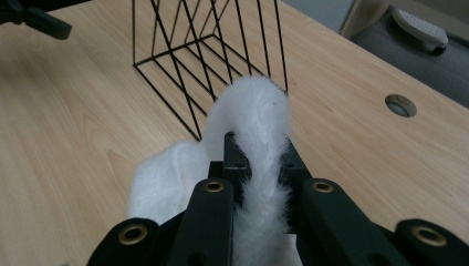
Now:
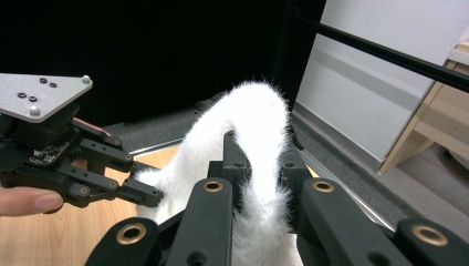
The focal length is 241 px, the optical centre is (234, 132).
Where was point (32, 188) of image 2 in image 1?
out of view
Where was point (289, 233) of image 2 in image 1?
moved
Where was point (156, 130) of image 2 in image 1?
hidden
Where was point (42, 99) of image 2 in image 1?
out of view
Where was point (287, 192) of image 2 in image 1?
moved
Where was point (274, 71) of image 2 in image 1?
out of view
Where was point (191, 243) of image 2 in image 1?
on the gripper
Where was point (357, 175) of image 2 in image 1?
hidden
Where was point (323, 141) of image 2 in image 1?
hidden
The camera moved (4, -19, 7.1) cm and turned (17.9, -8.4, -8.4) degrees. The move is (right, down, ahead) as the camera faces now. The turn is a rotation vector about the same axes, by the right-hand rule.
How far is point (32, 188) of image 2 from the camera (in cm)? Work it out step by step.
Same point in image 1: out of view, so can't triangulate
Depth ≈ 18.5 cm
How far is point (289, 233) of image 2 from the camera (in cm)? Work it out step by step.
Same point in image 1: it moved, so can't triangulate
Depth ≈ 8.2 cm
